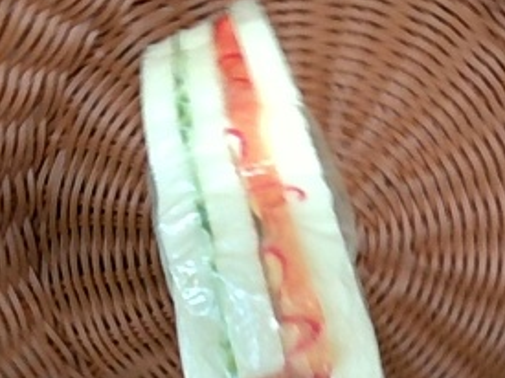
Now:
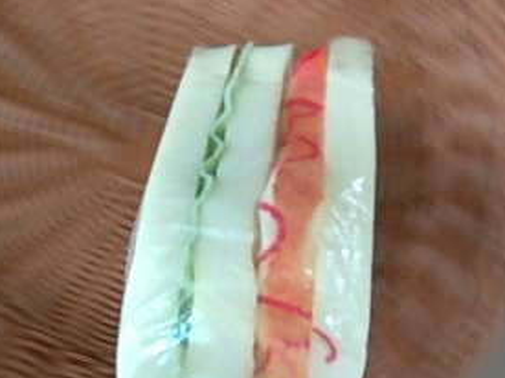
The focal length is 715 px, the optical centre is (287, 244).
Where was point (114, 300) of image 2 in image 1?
out of view
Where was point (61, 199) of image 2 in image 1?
hidden
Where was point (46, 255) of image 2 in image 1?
[167, 354]
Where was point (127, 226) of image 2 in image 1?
hidden
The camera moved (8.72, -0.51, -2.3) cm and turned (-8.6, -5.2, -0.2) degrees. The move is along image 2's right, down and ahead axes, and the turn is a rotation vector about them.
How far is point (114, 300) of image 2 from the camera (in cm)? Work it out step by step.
Same point in image 1: out of view, so can't triangulate
Depth ≈ 32.5 cm
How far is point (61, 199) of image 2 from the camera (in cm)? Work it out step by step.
Same point in image 1: hidden, so can't triangulate
Depth ≈ 31.5 cm
